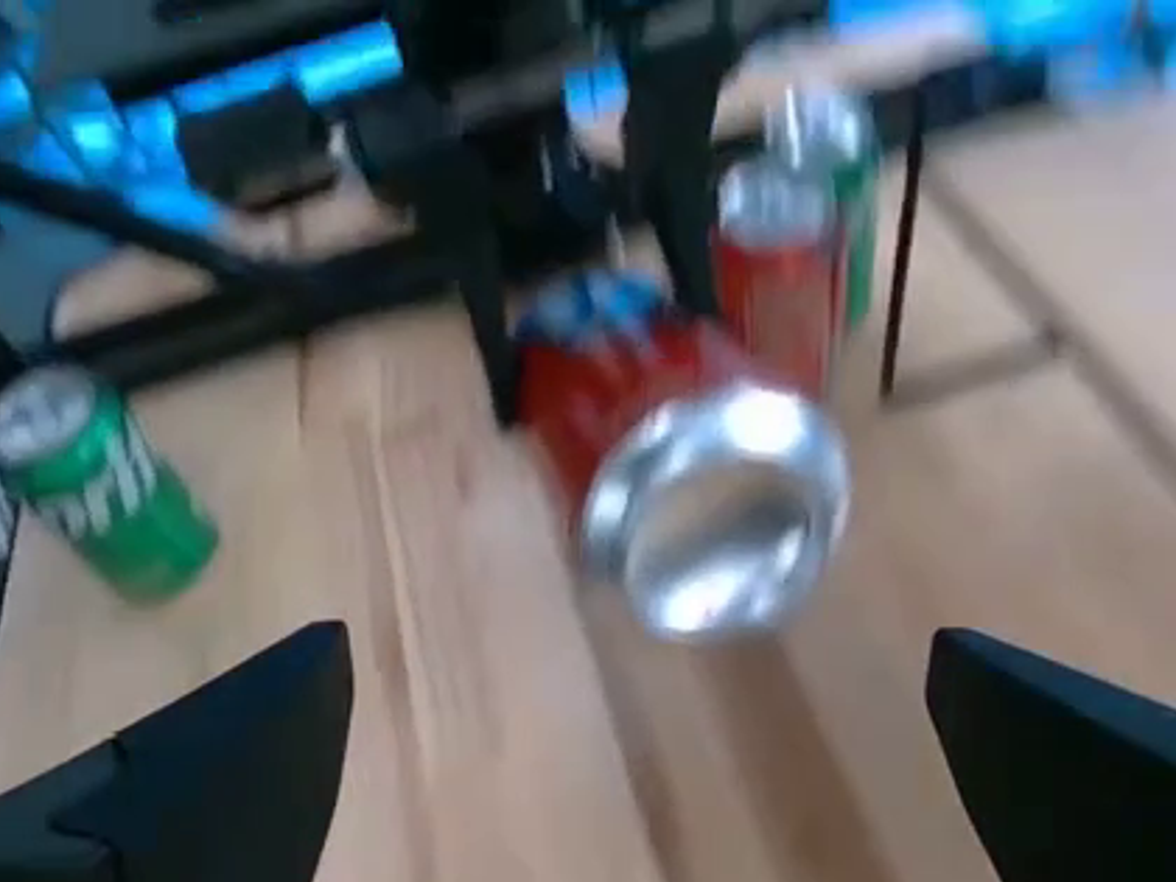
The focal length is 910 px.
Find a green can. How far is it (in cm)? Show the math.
Position in the image: (85, 471)
Edge pixels: (9, 388), (197, 576)
Apparent size = √((197 − 9)² + (576 − 388)²) = 266 px
Real size ≈ 13.0 cm
Distance from the camera = focal length × real size ÷ apparent size = 910 × 13.0 ÷ 266 = 44.5 cm
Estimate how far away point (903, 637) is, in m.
0.410
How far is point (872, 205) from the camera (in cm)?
46.6
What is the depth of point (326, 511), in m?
0.520
